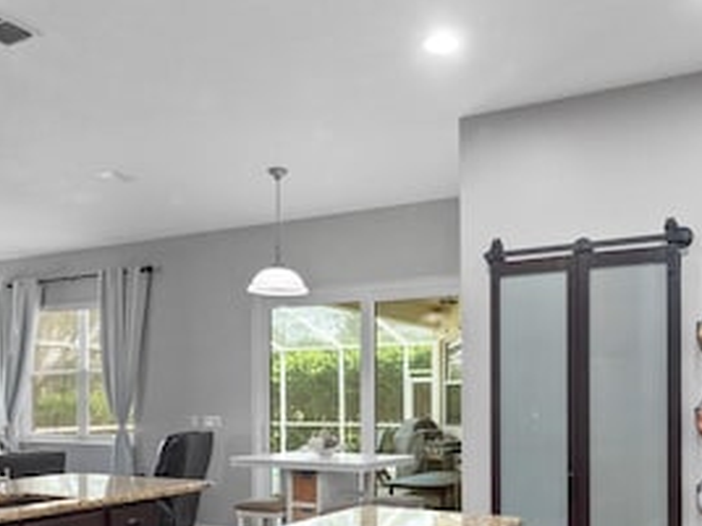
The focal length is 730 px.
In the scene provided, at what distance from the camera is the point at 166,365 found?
24.8 ft

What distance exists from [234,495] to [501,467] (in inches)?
146

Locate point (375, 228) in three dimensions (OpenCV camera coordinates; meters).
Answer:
(0.24, -0.24, 6.59)

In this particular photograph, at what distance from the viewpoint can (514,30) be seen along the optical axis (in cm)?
346

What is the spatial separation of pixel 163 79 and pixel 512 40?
1770mm

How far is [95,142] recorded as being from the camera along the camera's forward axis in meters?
5.01

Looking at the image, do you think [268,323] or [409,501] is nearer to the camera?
[409,501]

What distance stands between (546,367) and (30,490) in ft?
8.77

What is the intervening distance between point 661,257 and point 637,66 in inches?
37.2

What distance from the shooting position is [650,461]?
3.54m

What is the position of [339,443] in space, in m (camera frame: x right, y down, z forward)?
(-0.10, 1.70, 6.59)

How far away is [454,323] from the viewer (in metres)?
6.33

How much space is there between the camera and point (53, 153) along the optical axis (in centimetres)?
523

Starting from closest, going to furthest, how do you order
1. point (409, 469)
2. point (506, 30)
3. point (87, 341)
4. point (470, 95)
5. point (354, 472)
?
point (506, 30) < point (470, 95) < point (354, 472) < point (409, 469) < point (87, 341)

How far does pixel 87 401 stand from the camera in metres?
8.15

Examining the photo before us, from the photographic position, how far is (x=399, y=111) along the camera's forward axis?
4.40 m

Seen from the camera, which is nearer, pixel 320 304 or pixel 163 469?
pixel 163 469

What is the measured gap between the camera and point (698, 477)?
3439mm

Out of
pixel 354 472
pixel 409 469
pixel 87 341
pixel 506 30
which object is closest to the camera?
pixel 506 30

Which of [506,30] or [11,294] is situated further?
[11,294]

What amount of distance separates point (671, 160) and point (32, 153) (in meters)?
4.02

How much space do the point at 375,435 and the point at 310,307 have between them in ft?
4.45

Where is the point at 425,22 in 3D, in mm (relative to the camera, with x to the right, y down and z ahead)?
(341, -1006, 3411)
